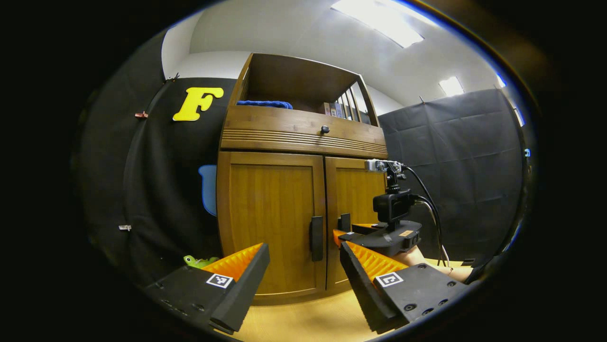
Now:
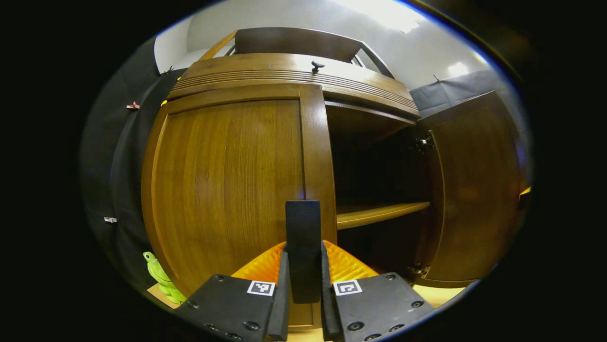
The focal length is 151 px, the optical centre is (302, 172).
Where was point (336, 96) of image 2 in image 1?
[333, 154]
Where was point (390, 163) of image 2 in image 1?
hidden
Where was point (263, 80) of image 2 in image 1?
[291, 143]
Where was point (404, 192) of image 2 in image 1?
hidden
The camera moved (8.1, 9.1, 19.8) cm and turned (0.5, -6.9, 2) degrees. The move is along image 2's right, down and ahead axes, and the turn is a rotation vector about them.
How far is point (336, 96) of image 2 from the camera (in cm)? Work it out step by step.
Same point in image 1: (333, 154)
Lens distortion: too large to triangulate
Depth by eye ≈ 23.5 cm
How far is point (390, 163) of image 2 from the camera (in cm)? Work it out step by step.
Same point in image 1: hidden, so can't triangulate
Depth by eye ≈ 40.1 cm
